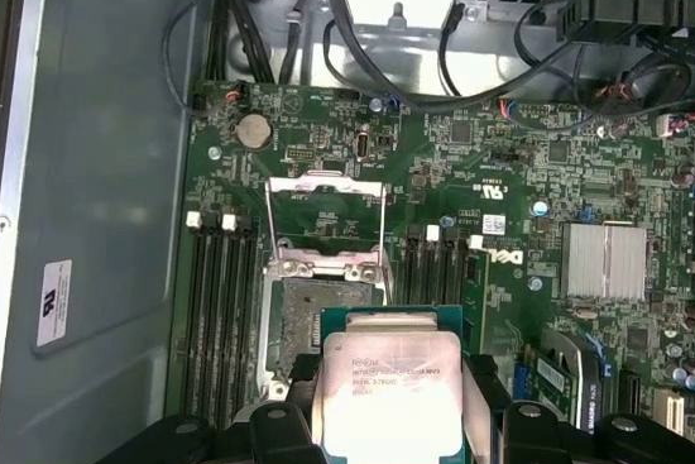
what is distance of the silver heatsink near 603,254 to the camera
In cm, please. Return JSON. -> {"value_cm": 28.2}
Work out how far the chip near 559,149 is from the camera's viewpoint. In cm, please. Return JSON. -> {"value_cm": 29.7}
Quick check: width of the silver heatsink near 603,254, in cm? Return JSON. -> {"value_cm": 4.7}
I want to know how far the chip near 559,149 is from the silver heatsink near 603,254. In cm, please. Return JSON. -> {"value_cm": 6.5}
